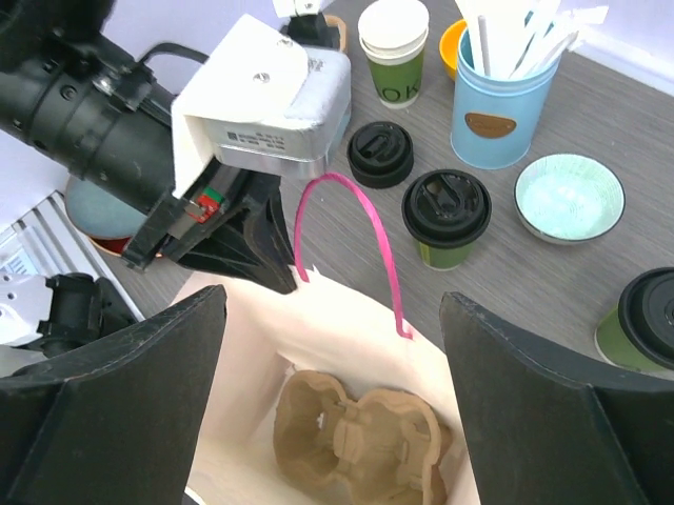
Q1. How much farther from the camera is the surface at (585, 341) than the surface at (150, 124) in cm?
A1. About 26.5 centimetres

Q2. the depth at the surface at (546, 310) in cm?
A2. About 46.3 centimetres

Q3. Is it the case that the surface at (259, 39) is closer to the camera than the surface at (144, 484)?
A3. No

